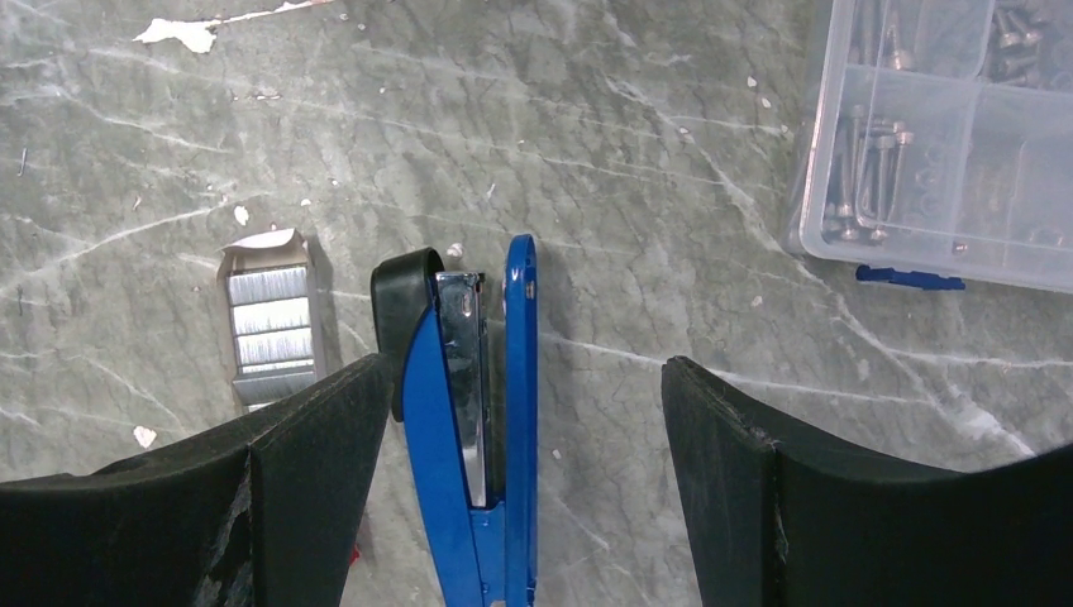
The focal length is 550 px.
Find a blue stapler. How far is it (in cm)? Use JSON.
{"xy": [471, 435], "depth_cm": 21.3}
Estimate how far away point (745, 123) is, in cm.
23.4
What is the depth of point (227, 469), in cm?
7.5
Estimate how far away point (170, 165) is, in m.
0.238
